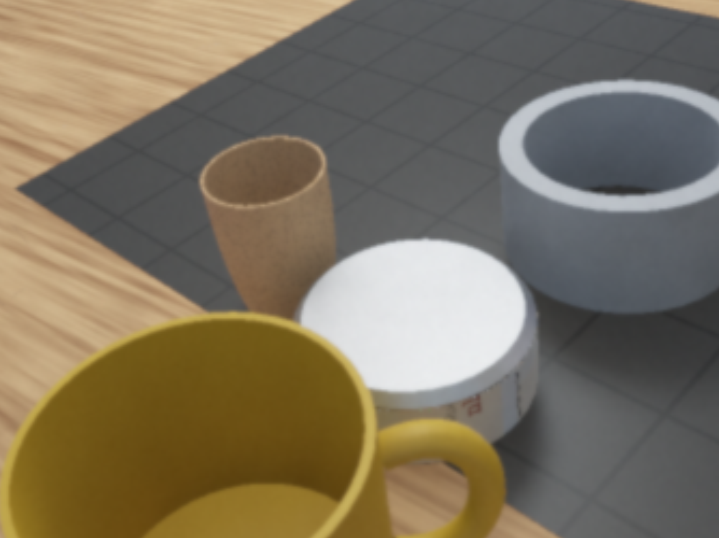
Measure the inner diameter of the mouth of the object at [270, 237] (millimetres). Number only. 46
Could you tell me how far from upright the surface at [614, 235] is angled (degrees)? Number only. 0
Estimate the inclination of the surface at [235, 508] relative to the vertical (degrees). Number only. 90
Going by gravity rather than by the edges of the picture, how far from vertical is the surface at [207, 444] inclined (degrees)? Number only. 1
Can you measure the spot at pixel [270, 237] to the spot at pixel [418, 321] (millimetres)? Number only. 64
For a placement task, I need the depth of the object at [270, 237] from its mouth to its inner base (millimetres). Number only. 61
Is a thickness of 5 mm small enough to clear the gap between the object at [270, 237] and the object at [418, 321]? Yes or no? yes
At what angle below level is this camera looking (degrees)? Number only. 39
